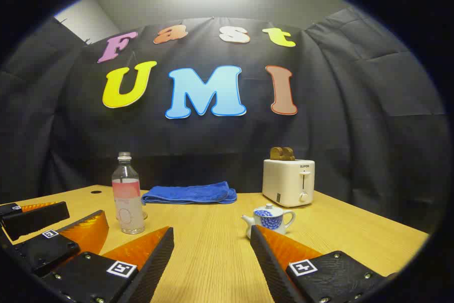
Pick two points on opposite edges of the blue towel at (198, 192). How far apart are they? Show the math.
Physical span ≈ 35.1 cm
Edges: (146, 193), (236, 192)
Span in the image = √((236 - 146)² + (193 - 192)²) = 90 px
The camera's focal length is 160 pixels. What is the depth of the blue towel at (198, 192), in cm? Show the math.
Depth = focal length × physical span / span in the image = 160 × 35.1 / 90 = 62.4 cm
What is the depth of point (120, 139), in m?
0.675
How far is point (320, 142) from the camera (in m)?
0.661
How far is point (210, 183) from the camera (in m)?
0.698
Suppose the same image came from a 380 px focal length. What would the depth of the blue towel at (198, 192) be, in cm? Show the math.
Depth = focal length × physical span / span in the image = 380 × 35.1 / 90 = 148.2 cm
